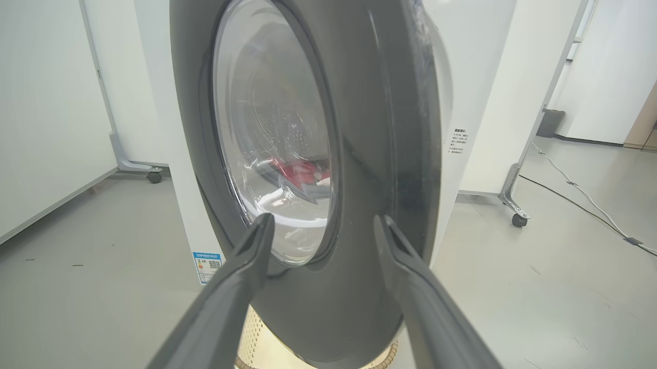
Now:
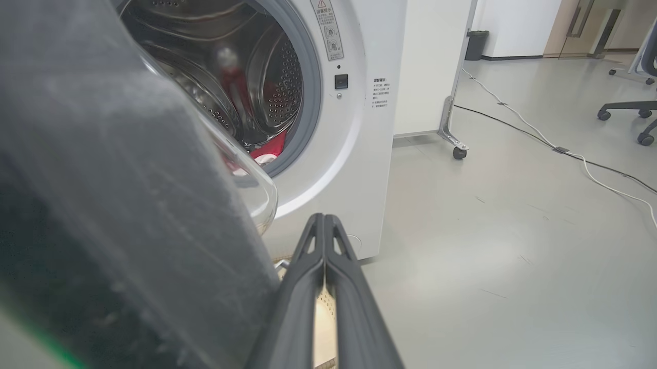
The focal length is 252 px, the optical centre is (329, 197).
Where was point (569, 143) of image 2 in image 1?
[644, 236]
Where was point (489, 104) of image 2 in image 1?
[557, 181]
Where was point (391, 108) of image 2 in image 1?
[465, 156]
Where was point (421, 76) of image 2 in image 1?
[490, 139]
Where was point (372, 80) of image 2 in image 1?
[453, 130]
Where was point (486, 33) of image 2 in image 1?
[562, 113]
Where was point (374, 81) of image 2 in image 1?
[455, 130]
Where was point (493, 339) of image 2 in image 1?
out of view
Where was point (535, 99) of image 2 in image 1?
[610, 186]
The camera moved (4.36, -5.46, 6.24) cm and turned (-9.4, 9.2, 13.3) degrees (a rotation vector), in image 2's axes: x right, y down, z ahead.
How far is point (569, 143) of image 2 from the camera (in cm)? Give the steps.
Match in image 1: (644, 236)
Lens distortion: too large to triangulate
Estimated depth ~ 116.2 cm
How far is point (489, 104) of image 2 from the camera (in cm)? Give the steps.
Match in image 1: (557, 181)
Lens distortion: too large to triangulate
Estimated depth ~ 161.8 cm
